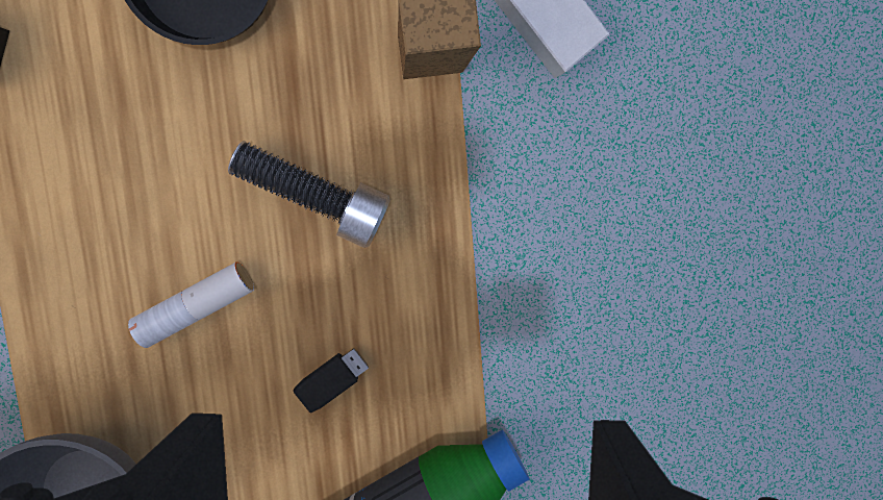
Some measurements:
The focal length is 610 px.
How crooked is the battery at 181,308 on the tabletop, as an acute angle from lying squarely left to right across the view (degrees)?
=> 28
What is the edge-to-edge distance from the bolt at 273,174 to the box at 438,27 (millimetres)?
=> 60
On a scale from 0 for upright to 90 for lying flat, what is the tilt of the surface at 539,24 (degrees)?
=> 89
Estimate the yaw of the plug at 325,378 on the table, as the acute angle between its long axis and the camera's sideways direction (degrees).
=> 36
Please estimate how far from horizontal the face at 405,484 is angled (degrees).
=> 64
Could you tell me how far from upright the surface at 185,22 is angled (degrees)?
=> 90
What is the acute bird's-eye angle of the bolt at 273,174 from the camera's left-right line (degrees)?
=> 25
